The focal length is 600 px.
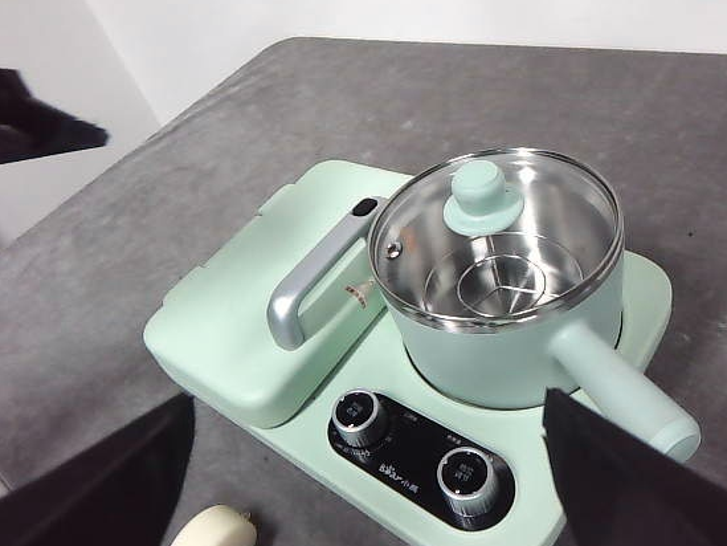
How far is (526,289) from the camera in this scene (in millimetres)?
371

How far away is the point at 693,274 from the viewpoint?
0.477m

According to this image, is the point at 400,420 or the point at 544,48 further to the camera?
the point at 544,48

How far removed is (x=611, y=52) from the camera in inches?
29.06

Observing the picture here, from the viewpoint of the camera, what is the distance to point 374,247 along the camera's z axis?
39.4 cm

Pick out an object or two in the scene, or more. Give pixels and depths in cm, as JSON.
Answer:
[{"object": "black panel", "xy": [417, 455], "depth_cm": 37.7}]

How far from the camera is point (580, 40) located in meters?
0.768

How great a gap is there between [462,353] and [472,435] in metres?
0.061

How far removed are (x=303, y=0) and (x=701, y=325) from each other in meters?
0.847

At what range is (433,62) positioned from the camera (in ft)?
2.818

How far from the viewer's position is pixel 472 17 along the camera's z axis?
33.27 inches

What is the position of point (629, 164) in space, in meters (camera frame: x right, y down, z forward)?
(0.262, -0.106, 0.587)

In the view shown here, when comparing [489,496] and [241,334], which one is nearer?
[489,496]

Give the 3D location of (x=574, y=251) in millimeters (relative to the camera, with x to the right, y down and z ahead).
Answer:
(135, -14, 382)

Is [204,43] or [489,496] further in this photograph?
[204,43]

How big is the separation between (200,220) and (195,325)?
0.988 ft

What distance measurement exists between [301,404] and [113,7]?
53.50 inches

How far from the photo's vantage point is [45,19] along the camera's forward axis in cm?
142.0
